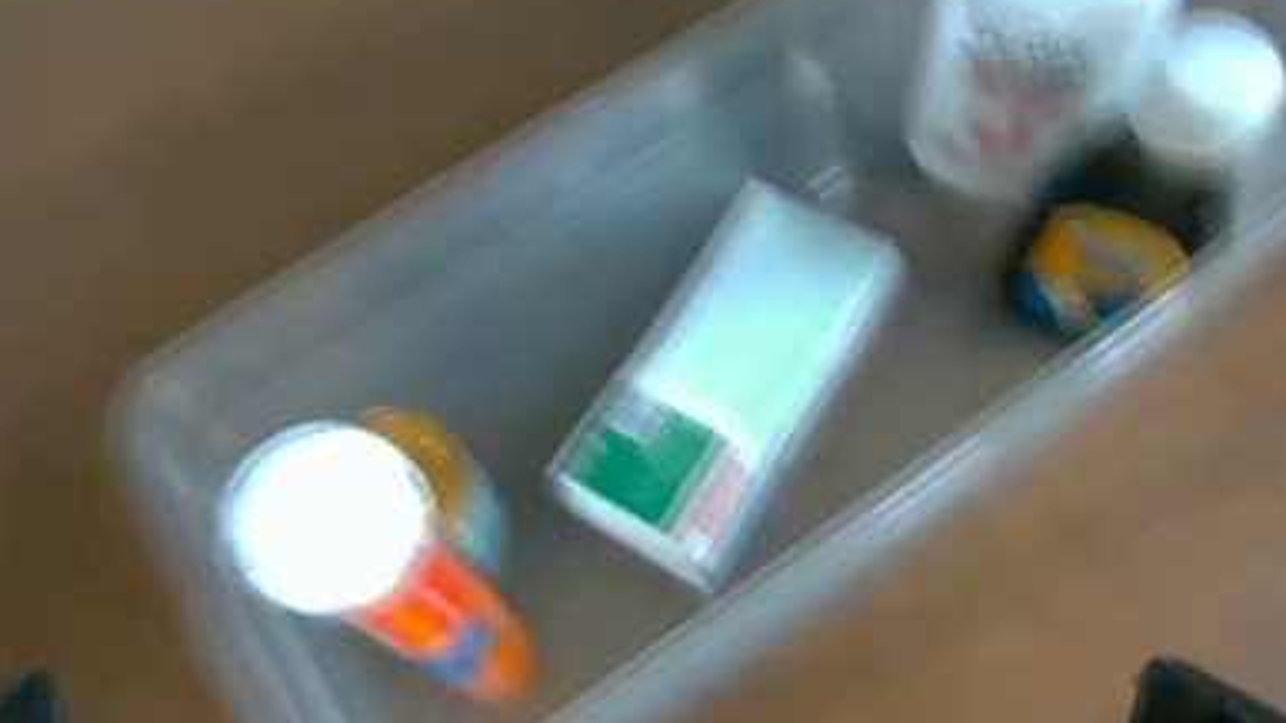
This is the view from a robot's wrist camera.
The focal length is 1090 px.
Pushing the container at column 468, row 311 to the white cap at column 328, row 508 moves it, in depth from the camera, closer
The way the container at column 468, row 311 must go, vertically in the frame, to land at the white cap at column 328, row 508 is down.
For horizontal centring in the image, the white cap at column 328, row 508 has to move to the right.
